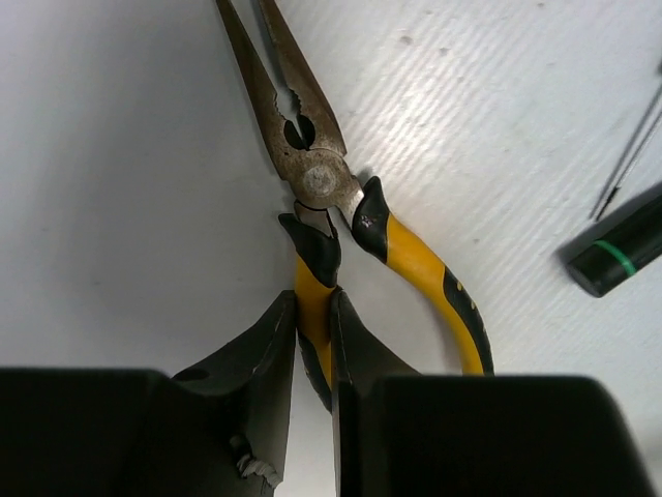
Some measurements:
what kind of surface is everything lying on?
a smooth, pale grey-white surface
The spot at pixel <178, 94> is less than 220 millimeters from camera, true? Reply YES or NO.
YES.
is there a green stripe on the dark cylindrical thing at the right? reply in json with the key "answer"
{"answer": "yes"}
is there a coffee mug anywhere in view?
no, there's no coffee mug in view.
